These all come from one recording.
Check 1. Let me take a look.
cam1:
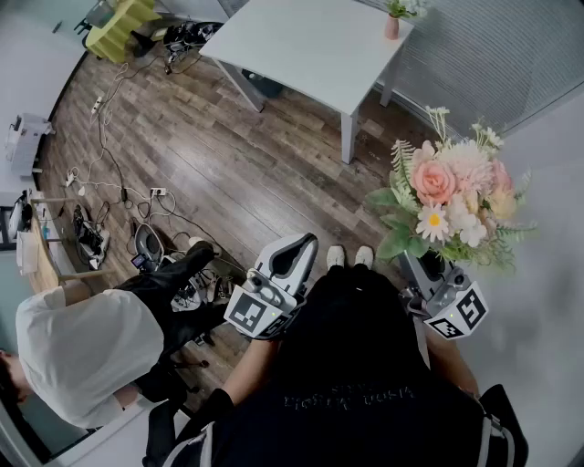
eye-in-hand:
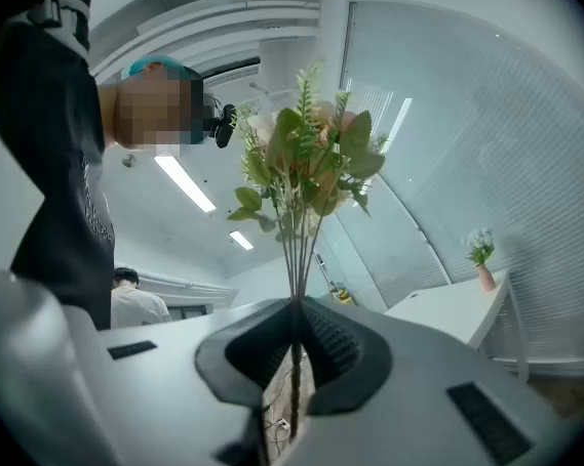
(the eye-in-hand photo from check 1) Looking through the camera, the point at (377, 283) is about 1.68 meters away.
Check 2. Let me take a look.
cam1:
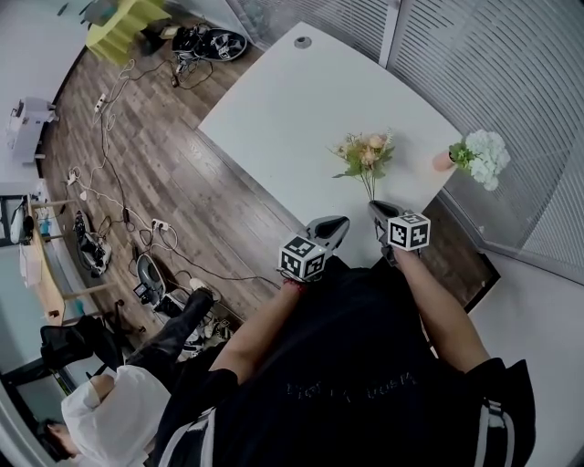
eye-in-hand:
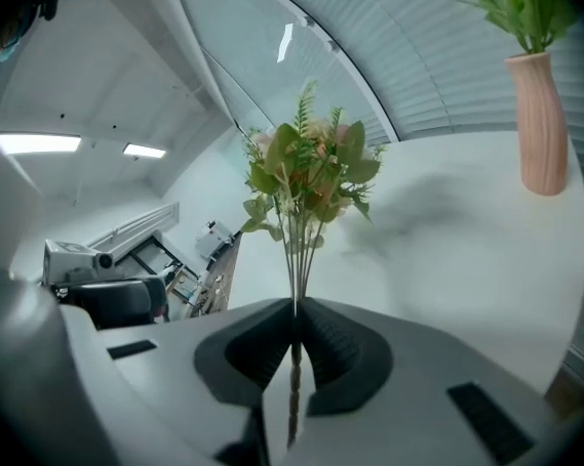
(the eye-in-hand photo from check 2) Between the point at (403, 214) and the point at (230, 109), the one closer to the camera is the point at (403, 214).
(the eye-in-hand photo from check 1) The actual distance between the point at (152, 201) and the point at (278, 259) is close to 3.39 meters.
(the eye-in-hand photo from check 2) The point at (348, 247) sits 0.23 meters from the camera.
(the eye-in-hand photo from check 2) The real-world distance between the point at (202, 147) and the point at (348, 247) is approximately 4.22 meters.
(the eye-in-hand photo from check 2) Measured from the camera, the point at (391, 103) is 0.28 meters away.
